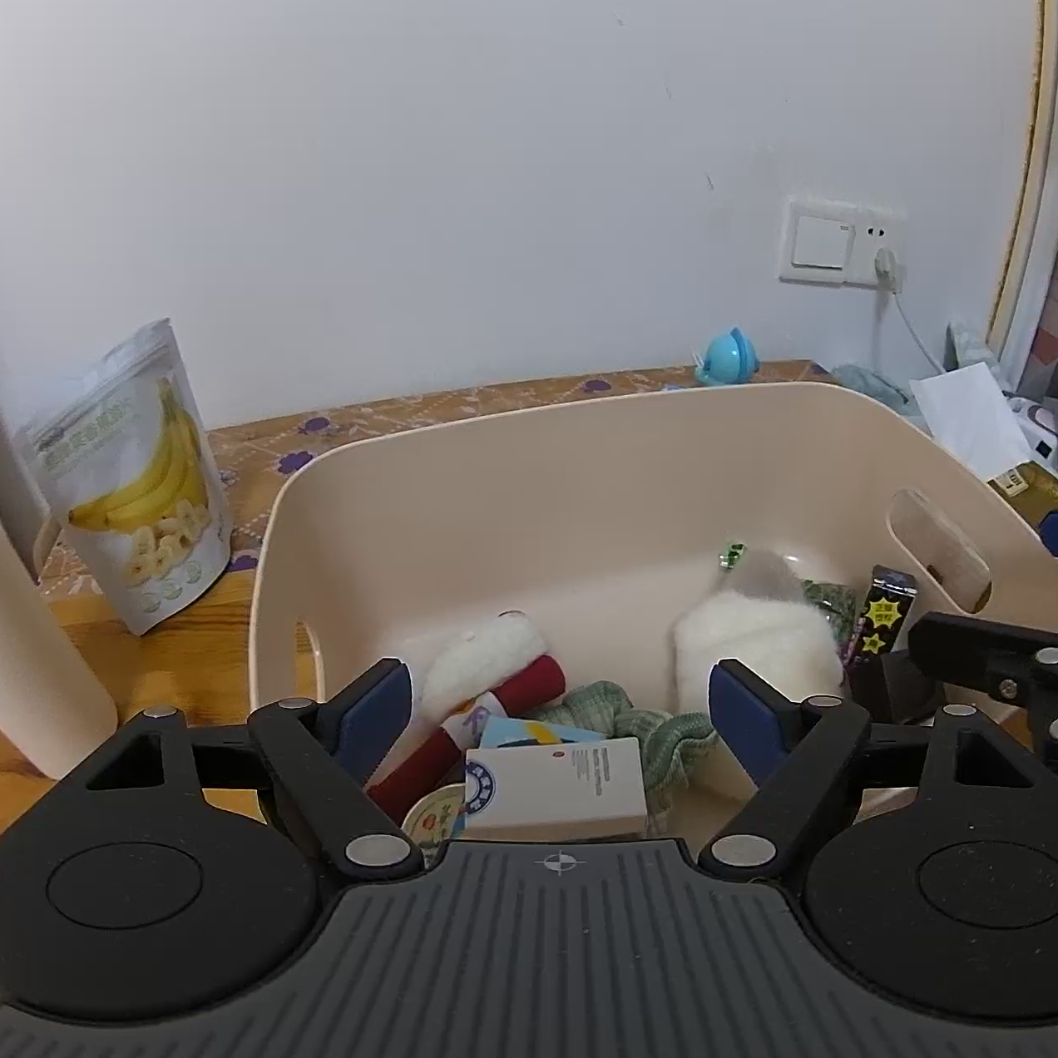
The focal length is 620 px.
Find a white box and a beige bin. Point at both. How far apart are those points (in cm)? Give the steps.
White box: at (570, 789), depth ~ 19.0 cm
Beige bin: at (593, 519), depth ~ 31.4 cm
Difference across the image ~ 9.0 cm
Depth difference = 31.4 - 19.0 = 12.4 cm
Distance = sqrt(difference across the image**2 + depth difference**2) = sqrt(9.0**2 + 12.4**2) = 15.3 cm
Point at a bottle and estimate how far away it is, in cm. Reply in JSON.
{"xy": [61, 691], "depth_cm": 21.4}
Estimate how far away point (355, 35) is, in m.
0.33
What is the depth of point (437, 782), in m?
0.23
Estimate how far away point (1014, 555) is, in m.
0.22
